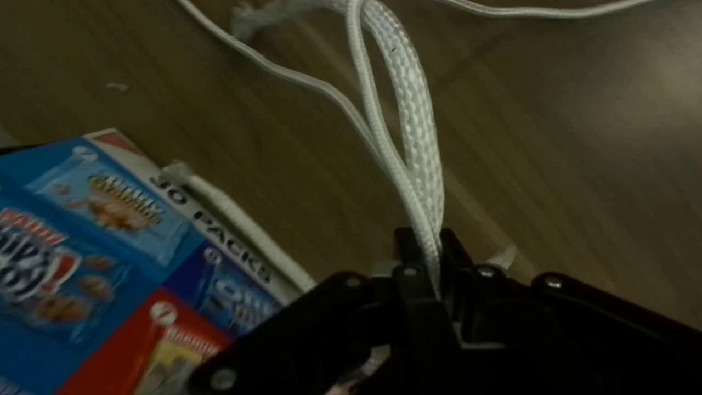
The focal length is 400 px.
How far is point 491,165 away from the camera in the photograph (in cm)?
33.0

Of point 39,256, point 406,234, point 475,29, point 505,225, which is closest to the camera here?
point 406,234

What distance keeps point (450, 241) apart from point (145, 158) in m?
0.29

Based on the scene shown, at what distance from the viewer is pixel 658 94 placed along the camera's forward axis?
0.30m

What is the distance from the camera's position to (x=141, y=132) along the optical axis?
0.35 m

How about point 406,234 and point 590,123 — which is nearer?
point 406,234

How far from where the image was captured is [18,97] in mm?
342

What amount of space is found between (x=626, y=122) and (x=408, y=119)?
0.814ft

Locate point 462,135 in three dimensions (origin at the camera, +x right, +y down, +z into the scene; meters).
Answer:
(0.089, -0.052, 0.326)

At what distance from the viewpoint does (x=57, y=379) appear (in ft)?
0.57

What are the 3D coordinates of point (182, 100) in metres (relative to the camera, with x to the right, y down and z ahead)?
(-0.143, -0.084, 0.337)

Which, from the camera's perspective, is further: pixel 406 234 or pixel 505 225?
pixel 505 225

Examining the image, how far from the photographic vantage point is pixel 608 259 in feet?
1.12

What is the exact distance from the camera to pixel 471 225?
0.35 m

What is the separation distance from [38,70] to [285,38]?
0.21 meters

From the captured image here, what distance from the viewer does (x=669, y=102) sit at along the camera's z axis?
0.30 metres

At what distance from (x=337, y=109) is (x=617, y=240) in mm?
257

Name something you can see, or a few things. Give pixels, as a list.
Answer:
- strings [420, 131]
